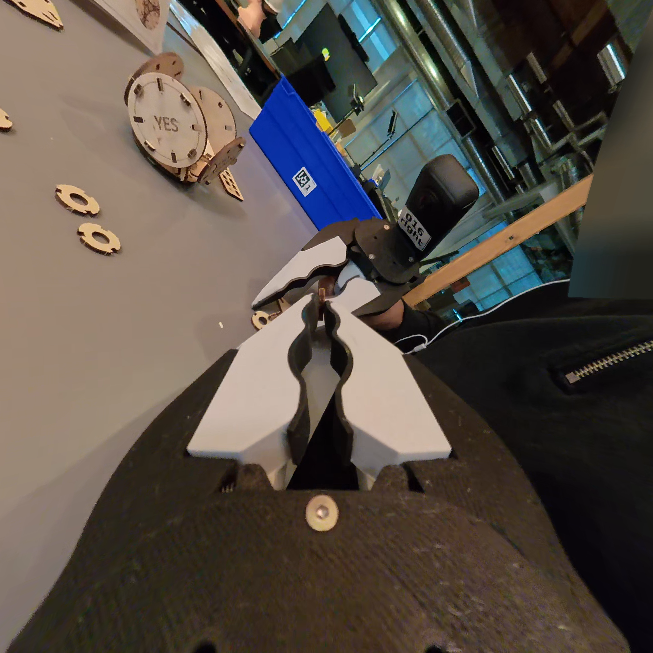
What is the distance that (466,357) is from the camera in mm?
242

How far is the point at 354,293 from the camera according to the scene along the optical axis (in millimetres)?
236

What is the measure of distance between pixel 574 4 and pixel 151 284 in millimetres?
4537

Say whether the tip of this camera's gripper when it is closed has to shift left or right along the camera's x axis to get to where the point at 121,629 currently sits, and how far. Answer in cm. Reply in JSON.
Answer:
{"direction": "left", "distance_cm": 2.8}

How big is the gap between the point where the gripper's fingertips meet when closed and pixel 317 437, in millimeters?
109

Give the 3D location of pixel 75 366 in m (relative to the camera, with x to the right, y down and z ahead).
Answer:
(-0.097, 0.015, 0.105)

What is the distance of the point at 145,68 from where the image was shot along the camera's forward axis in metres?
0.181

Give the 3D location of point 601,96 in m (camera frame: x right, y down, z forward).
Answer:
(2.781, -2.321, 2.768)

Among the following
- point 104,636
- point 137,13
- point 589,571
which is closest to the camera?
point 104,636

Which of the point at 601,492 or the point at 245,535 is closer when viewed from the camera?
the point at 245,535

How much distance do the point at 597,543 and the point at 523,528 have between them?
114 mm

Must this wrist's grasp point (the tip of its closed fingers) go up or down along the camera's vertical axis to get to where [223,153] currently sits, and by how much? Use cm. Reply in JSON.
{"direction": "up", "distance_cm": 11.7}

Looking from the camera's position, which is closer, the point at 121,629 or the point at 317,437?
the point at 121,629

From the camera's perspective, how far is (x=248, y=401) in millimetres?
77

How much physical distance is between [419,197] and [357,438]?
20.8 centimetres

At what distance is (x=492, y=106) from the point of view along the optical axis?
409.7 cm

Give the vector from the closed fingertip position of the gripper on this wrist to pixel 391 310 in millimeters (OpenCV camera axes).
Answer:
(76, -4, 164)

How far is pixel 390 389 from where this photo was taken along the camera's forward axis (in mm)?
81

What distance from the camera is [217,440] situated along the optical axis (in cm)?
6.7

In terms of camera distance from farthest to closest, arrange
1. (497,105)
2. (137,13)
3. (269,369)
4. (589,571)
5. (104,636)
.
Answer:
1. (497,105)
2. (137,13)
3. (589,571)
4. (269,369)
5. (104,636)

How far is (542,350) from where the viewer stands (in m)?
0.202

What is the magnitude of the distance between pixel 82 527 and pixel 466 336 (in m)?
0.282

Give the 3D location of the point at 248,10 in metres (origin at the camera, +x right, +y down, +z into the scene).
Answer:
(-0.592, -2.386, 2.068)

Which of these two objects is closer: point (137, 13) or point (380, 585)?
point (380, 585)

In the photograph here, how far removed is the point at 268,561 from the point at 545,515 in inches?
2.09

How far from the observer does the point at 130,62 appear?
27.3cm

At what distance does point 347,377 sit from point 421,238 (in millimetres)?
201
